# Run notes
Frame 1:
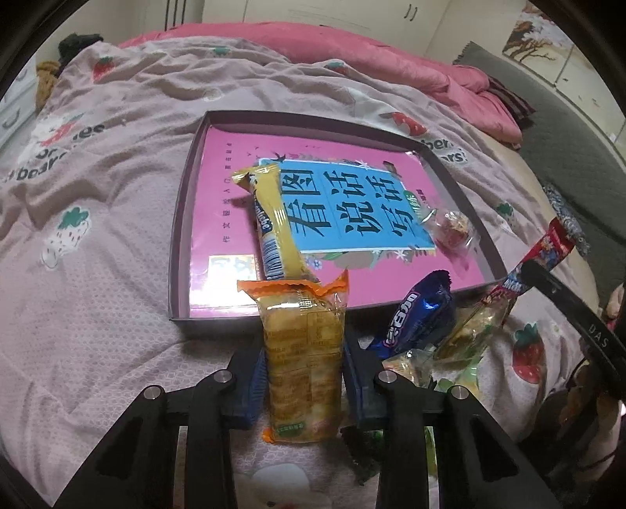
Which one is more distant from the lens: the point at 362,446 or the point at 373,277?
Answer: The point at 373,277
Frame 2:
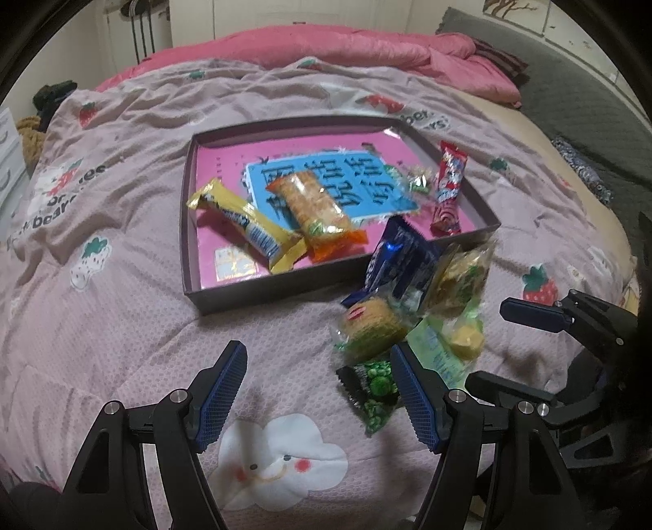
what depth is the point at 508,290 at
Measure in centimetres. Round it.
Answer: 21 cm
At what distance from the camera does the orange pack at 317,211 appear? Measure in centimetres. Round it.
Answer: 19 cm
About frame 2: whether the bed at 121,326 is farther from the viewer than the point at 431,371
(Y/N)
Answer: Y
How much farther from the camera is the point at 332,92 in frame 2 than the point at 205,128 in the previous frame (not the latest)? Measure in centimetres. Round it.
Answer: 15 cm
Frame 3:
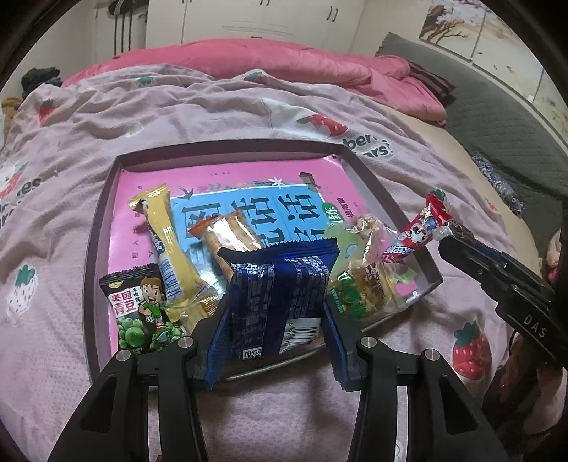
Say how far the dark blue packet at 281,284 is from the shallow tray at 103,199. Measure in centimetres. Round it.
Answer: 18 cm
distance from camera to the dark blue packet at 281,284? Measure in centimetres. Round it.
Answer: 10 cm
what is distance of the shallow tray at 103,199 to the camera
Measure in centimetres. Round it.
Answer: 15 cm
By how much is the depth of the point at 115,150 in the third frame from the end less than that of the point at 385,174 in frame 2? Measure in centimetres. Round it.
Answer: 11 cm
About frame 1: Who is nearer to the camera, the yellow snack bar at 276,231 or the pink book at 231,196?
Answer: The yellow snack bar
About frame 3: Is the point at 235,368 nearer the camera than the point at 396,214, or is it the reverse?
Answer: The point at 235,368
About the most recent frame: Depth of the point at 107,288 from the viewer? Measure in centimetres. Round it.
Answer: 11 cm
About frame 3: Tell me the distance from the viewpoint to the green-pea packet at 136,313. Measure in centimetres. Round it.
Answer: 11 cm
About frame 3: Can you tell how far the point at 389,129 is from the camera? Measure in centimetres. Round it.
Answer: 42 cm
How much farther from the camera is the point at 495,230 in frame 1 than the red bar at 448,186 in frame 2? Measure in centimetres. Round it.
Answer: 6 cm
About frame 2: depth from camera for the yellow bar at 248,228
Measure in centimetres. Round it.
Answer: 18 cm
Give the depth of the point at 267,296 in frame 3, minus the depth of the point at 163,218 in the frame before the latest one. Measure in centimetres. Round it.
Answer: -11 cm
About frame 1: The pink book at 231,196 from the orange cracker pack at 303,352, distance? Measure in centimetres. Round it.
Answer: 15 cm
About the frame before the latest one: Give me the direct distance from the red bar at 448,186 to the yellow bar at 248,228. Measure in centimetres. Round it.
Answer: 20 cm
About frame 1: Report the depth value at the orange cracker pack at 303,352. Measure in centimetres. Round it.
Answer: 10 cm
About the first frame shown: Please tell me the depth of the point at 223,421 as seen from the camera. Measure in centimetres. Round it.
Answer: 6 cm
